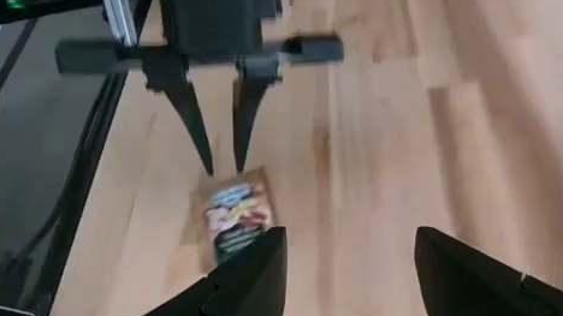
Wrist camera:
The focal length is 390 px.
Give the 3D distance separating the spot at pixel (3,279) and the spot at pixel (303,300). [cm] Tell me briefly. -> About 22.7 centimetres, straight-line.
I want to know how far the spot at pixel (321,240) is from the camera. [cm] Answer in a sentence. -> The camera is 28.9 centimetres from the spot at pixel (321,240).
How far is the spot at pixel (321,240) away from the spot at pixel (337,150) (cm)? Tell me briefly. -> Straight line: 8.1 centimetres.
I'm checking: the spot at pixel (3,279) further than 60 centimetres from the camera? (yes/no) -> no
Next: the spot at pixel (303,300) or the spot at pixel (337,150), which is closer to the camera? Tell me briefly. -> The spot at pixel (303,300), by the look of it.
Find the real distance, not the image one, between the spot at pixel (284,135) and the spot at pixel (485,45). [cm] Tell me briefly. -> About 20.5 centimetres.
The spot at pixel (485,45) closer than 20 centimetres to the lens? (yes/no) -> no
